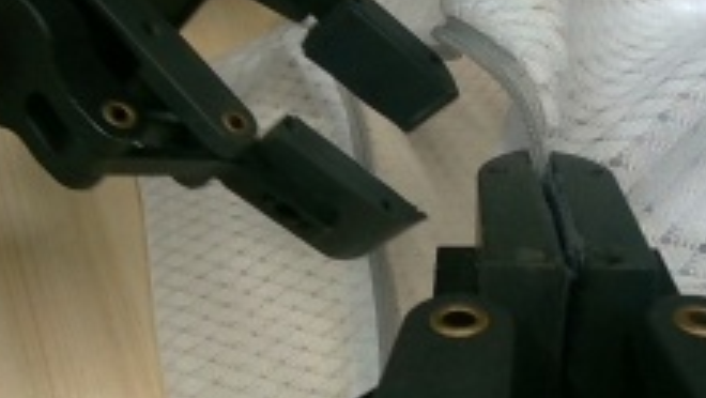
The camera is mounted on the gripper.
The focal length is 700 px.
ok so pixel (68, 271) and pixel (126, 49), which one is further away from the camera in this shot
Answer:
pixel (68, 271)
What is the depth value of pixel (149, 251) (millimeters)? Number only.
Answer:
240
Give the depth of pixel (52, 300) relative to the camera. [millimeters] Number only.
Answer:
241
At what distance from the camera does pixel (492, 325) appear (millimeters)? Number only.
Answer:
70
Compare pixel (441, 396) with pixel (364, 309): which one is closer to the camera?
Answer:
pixel (441, 396)
Pixel (364, 309) and pixel (68, 271): distance (millimeters)? Number only.
Answer:
98
